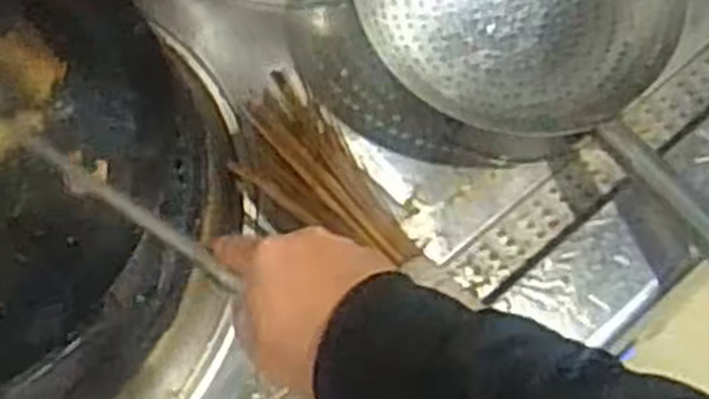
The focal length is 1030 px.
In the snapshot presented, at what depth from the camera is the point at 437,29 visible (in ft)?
3.134

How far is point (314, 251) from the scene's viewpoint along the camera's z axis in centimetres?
55.2

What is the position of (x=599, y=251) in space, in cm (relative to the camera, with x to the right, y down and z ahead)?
(19.2, 4.0, 83.4)

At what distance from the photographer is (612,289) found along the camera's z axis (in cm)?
82.6

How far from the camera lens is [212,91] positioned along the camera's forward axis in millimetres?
949

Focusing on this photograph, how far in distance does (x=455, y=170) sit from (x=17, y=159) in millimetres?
380

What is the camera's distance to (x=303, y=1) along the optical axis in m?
1.010

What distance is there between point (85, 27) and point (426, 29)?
31.6 cm

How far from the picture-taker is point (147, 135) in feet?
2.614

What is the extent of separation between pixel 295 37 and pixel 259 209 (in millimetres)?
188

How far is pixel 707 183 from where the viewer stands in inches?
33.12

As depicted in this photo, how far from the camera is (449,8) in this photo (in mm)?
966

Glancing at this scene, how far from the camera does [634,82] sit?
0.928m

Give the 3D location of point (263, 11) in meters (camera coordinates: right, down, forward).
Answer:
(-0.091, -0.188, 1.010)

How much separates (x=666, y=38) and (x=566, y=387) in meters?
0.555

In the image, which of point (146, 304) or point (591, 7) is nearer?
point (146, 304)

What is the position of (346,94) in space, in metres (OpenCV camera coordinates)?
(-0.008, -0.099, 0.953)

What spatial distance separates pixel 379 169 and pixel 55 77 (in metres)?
0.295

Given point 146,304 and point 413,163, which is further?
point 413,163

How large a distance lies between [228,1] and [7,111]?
25.8 centimetres
